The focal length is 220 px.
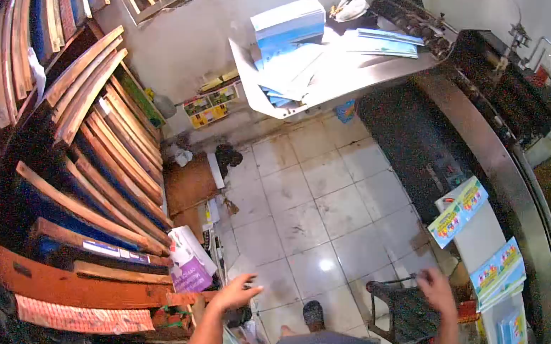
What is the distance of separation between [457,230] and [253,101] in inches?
34.35

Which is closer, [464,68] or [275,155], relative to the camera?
[464,68]

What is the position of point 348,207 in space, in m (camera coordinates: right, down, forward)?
(0.473, 0.238, 1.368)

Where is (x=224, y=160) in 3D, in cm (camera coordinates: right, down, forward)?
(-39.4, -8.6, 164.3)

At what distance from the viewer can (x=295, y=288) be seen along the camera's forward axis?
1.207 metres

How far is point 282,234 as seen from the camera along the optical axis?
4.482 ft

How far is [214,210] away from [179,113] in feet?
2.303

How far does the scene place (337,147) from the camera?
1528 mm

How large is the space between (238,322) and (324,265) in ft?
2.115

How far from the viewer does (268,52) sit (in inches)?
32.79

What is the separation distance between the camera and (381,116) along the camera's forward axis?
1358 mm

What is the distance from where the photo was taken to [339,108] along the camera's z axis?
1.531 metres

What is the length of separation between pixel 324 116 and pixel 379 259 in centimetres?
108.4

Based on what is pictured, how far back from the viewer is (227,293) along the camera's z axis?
43.1 cm

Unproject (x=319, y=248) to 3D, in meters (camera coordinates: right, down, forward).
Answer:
(0.270, 0.483, 1.291)

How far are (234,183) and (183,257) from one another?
733 millimetres

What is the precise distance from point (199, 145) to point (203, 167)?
0.540ft

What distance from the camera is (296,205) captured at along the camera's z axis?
1.430 m

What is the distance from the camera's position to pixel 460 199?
0.591m
